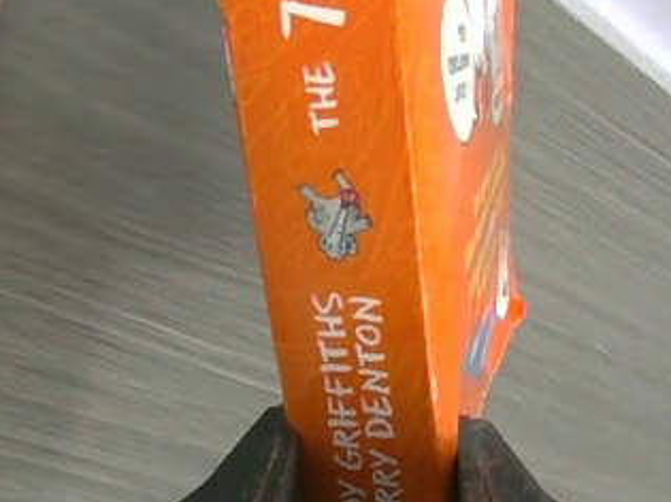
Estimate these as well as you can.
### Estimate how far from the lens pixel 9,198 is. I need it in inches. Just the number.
10.1

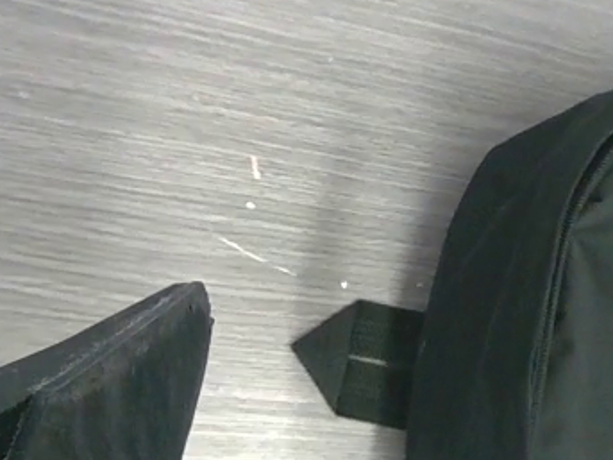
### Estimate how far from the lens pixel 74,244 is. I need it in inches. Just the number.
13.7

